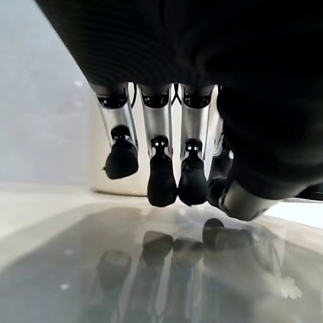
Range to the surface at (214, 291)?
7.4 cm.
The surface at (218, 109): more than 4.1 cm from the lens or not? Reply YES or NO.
YES.
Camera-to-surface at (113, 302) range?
6.6 cm.
